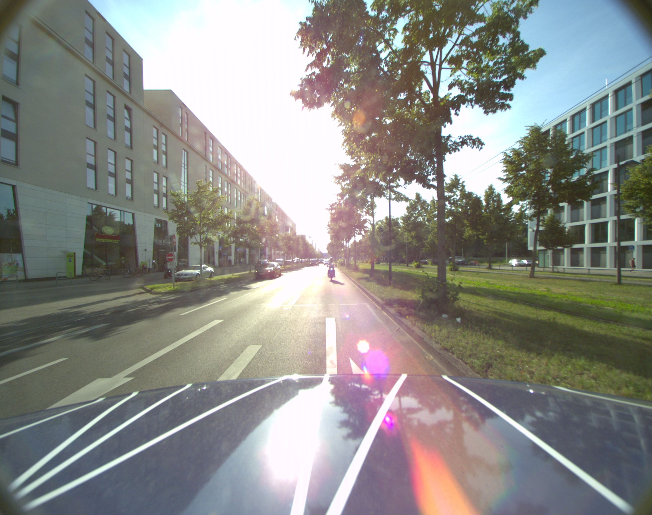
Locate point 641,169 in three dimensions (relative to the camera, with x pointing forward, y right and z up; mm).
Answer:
(17330, 23813, 6816)

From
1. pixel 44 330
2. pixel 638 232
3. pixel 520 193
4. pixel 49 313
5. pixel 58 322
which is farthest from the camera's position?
pixel 638 232

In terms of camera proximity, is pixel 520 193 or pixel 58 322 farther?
pixel 520 193

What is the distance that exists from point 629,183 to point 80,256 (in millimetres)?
44775

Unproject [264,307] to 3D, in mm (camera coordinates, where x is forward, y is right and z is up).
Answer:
(8361, -2299, -1724)

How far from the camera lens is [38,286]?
50.4 feet

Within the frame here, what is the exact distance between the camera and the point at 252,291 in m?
13.0

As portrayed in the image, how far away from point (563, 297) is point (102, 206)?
34.4 meters

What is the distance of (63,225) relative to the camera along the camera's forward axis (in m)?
18.9

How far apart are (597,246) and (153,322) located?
49.8m

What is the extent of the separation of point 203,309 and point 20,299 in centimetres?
1088

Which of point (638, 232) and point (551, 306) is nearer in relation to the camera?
point (551, 306)

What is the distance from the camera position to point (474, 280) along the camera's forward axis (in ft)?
52.2

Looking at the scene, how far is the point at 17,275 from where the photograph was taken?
16.2 metres

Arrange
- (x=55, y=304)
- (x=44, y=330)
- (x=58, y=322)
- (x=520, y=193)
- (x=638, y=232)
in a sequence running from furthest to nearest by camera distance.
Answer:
(x=638, y=232)
(x=520, y=193)
(x=55, y=304)
(x=58, y=322)
(x=44, y=330)

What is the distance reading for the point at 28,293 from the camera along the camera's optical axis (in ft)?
42.6

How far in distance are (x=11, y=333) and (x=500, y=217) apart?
43.0 metres

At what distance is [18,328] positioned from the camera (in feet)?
20.7

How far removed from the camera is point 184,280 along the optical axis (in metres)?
17.7

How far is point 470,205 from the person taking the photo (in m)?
24.4

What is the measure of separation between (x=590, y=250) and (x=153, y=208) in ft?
197

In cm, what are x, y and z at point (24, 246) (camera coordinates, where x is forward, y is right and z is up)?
(1653, -2187, 97)

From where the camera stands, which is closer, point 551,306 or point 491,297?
point 551,306
